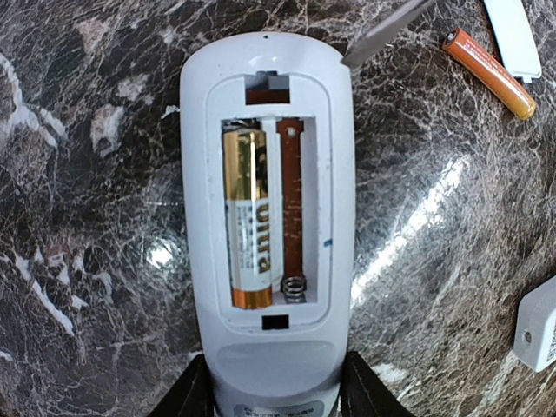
Question: Are the parallel jaws to the right of the orange battery at <460, 45>?
Answer: No.

Question: Seen from the wrist camera, is moving the gold-and-white battery at <244, 145> toward the orange battery at <460, 45> a move to the right or to the left?
Answer: Right.

Question: Left or right: which way does the spring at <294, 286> travel to reach the orange battery at <460, 45> in this shot?
Answer: Right.

Question: To bring the spring over to the orange battery at <460, 45>, does the robot need to move it down or up in the image?
Answer: Up.

Question: gripper goes 1.1 centimeters forward, fingertips past the orange battery at <460, 45>?
Answer: No.

